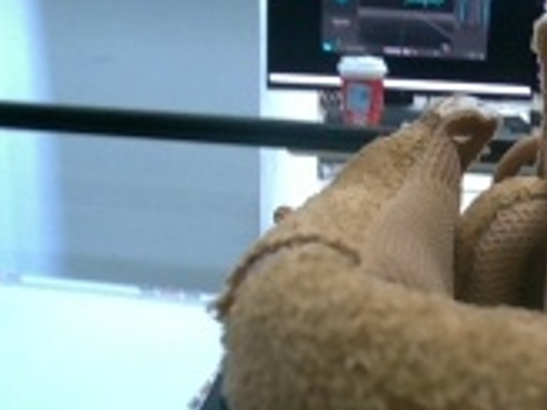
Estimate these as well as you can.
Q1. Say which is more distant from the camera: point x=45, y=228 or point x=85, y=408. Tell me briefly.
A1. Probably point x=45, y=228.

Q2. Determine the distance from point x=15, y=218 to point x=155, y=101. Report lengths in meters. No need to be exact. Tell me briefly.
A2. Roughly 0.5 meters.

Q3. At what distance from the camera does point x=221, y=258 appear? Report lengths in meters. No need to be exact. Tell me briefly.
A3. Roughly 1.8 meters from the viewpoint.

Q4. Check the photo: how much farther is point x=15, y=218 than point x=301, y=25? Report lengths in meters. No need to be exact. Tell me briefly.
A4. Estimated 0.3 meters.

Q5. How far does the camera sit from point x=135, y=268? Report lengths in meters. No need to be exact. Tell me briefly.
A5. Depth: 1.9 meters.

